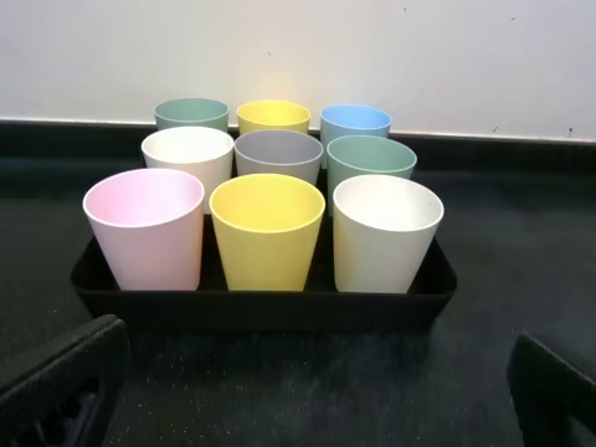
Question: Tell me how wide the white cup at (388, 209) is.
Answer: 0.064 m

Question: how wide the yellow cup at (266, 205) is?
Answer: 0.066 m

